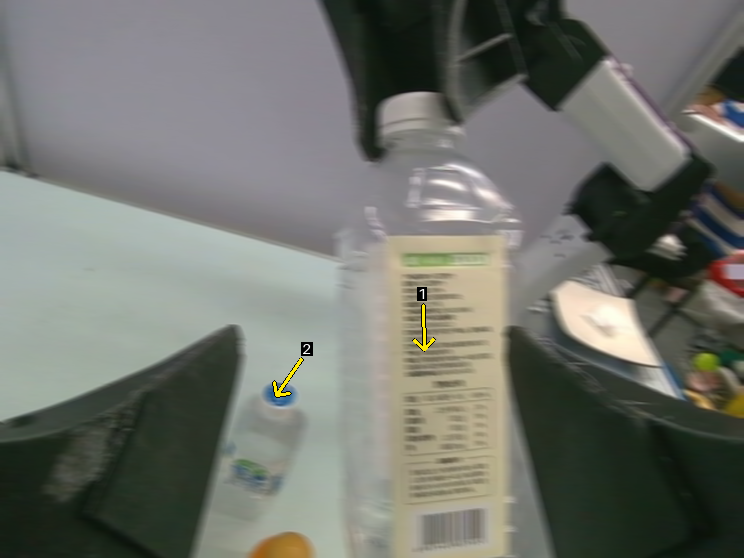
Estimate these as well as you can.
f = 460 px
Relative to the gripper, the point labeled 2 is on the left.
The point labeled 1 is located 4.3 centimeters from the end effector's fingertips.
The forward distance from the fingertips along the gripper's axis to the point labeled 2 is 9.1 centimeters.
